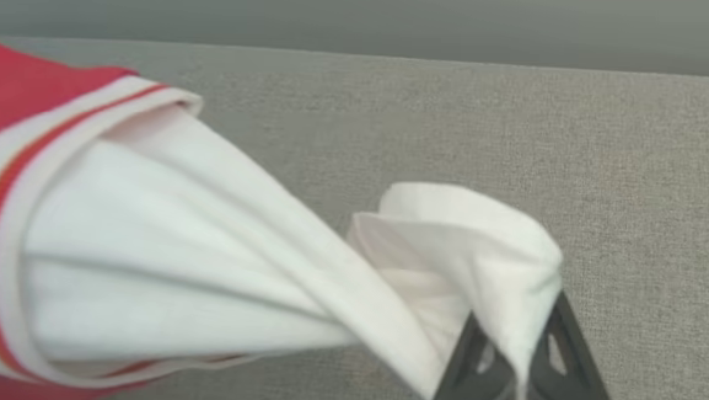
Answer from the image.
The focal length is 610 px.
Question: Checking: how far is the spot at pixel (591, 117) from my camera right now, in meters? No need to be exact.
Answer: Approx. 0.33 meters

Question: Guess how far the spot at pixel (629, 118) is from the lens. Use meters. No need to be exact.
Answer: Approx. 0.33 meters

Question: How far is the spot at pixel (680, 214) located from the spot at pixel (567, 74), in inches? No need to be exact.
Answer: Approx. 5 inches

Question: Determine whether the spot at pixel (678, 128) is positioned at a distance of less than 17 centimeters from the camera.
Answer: No

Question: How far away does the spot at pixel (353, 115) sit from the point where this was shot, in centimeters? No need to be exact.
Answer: Approx. 37 centimeters

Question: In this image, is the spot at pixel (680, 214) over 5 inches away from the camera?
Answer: Yes

